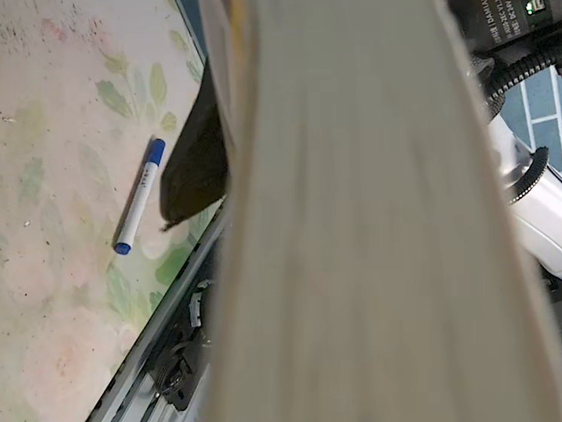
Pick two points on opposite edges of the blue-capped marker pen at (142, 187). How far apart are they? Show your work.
True size ≈ 13.4 cm
Endpoints: (119, 254), (159, 139)
Size in the image = sqrt((159 - 119)^2 + (254 - 139)^2) = 122 px
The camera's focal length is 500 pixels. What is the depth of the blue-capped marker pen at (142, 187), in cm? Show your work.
Distance from the camera = focal length * true size / size in the image = 500 * 13.4 / 122 = 54.9 cm
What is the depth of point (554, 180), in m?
0.36
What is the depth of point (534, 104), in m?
0.73
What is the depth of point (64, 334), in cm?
41.4
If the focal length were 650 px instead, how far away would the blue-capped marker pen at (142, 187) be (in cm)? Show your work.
Distance from the camera = focal length * true size / size in the image = 650 * 13.4 / 122 = 71.4 cm
